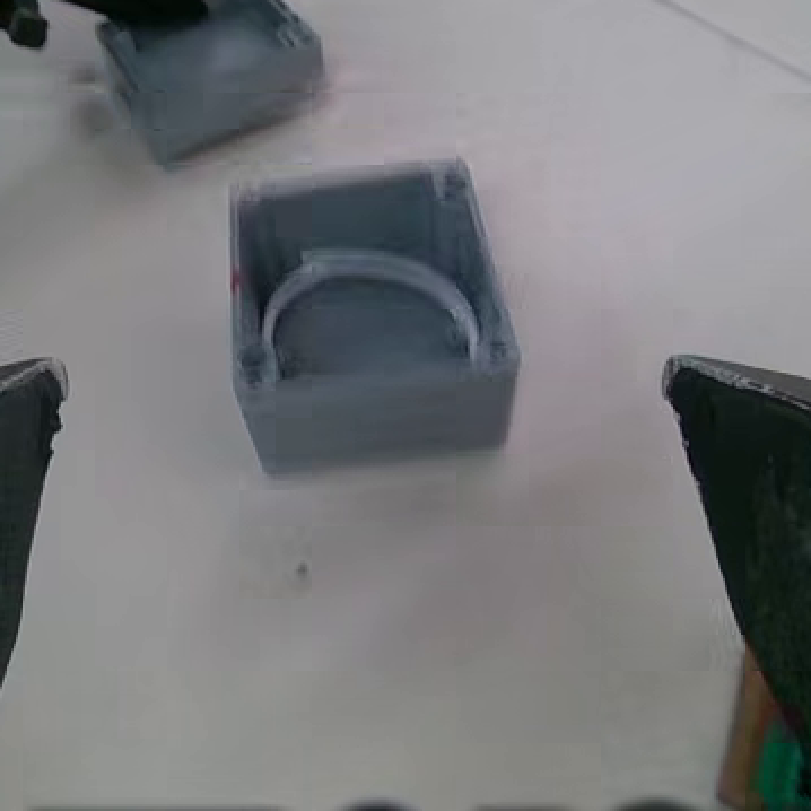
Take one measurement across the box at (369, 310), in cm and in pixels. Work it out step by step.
Real size ≈ 8.2 cm
Opposite edges: (353, 174), (387, 457)
Size in the image = √((387 − 353)² + (457 − 174)²) = 285 px
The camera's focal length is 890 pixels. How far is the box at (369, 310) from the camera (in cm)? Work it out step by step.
Distance = focal length × real size ÷ size in the image = 890 × 8.2 ÷ 285 = 25.6 cm
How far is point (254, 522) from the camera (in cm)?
24.8
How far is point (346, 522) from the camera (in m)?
0.244
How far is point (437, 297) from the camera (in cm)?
27.1
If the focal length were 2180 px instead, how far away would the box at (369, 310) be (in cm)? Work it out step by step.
Distance = focal length × real size ÷ size in the image = 2180 × 8.2 ÷ 285 = 62.7 cm
